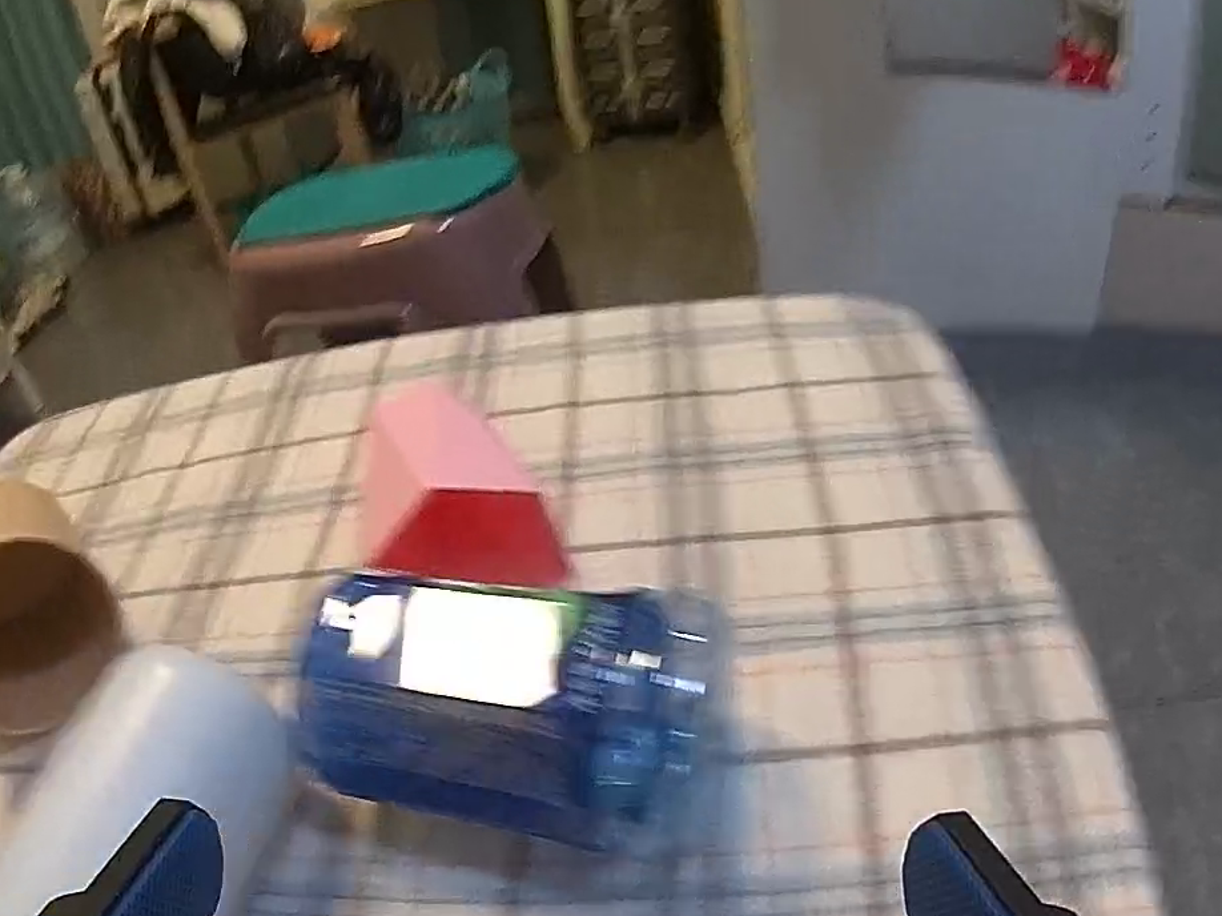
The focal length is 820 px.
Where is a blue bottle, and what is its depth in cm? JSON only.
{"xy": [555, 715], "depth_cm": 18.4}
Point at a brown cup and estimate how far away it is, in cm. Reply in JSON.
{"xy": [23, 625], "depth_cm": 32.3}
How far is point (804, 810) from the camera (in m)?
0.220
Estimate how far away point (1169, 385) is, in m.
1.078
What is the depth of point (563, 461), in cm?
34.6
